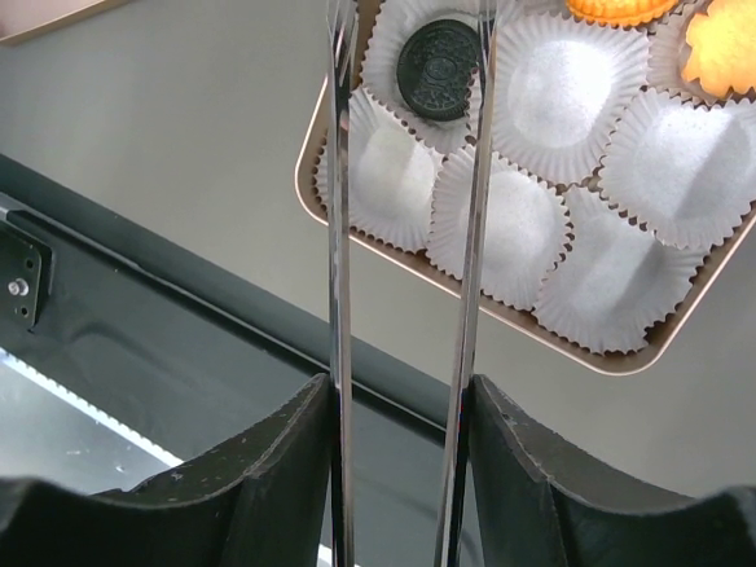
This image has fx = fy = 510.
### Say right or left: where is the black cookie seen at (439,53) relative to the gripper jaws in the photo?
right

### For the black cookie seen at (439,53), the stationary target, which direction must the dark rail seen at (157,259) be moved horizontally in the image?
right

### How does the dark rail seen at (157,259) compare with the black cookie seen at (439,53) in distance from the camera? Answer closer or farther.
farther

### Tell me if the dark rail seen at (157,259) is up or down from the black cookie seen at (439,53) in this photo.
down

